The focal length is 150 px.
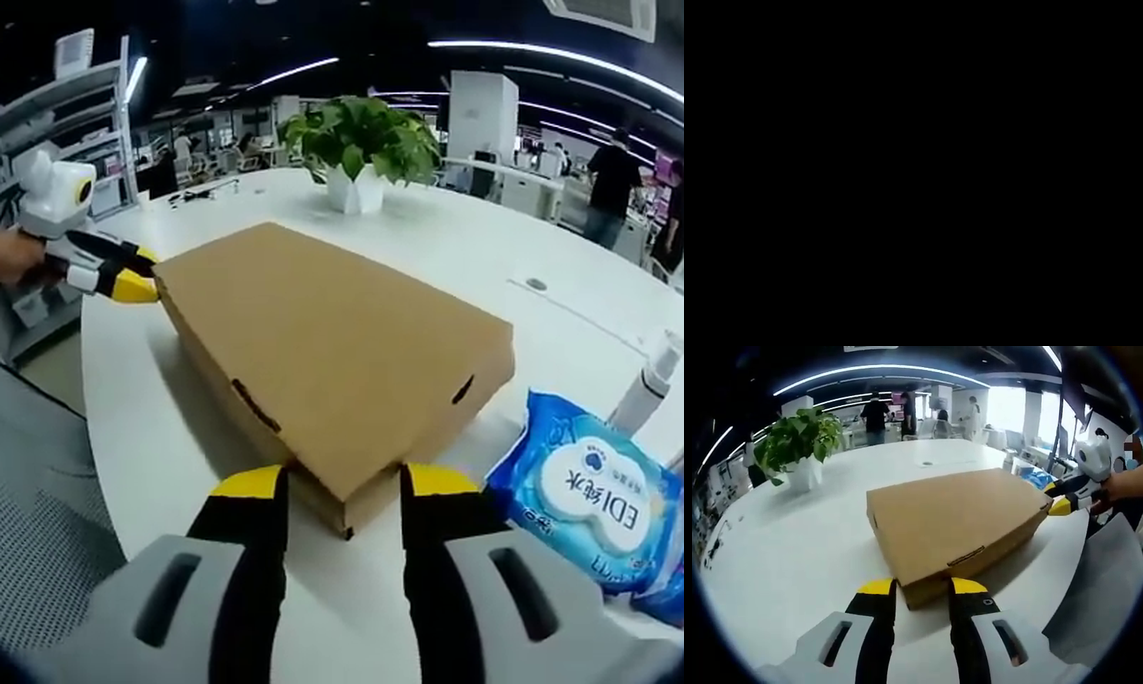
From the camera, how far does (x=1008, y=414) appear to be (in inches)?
140.56

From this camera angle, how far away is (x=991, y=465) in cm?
61.2

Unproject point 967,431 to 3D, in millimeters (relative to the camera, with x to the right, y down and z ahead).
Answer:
(1111, -2045, 3169)

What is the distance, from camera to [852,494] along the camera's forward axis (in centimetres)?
38.2

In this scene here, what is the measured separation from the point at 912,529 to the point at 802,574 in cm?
22.1

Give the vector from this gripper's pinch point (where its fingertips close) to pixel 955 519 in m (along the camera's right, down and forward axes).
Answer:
(0.036, -0.045, 0.027)

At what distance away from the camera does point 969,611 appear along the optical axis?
0.066 metres

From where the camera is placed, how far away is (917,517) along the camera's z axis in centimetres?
15.2

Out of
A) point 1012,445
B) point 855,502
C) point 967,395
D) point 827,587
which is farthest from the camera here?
point 967,395

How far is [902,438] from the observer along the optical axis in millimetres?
2578

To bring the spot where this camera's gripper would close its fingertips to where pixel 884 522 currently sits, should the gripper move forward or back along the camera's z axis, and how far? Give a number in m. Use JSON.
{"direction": "forward", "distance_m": 0.021}

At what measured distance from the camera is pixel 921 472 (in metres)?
0.505

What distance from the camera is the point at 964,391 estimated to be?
14.640 feet

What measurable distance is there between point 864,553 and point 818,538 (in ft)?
0.390

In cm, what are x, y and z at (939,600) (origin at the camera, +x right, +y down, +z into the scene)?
(2.0, 11.1, 16.7)

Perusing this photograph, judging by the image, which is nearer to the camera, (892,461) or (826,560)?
(826,560)

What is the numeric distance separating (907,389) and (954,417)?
2.337m

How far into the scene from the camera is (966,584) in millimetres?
98

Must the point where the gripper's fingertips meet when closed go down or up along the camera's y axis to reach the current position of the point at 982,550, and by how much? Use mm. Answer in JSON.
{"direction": "up", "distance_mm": 18}

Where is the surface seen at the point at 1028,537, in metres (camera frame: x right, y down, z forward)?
(0.201, 0.045, 0.229)

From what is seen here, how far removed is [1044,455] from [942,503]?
239.3 cm

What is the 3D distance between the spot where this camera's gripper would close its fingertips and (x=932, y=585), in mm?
17

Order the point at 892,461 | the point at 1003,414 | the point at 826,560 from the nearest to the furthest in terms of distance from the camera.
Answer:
the point at 826,560 → the point at 892,461 → the point at 1003,414

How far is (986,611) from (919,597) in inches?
3.15

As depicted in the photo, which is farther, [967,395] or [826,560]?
[967,395]

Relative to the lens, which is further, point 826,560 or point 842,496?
point 842,496

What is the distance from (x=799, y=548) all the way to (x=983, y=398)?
20.764 feet
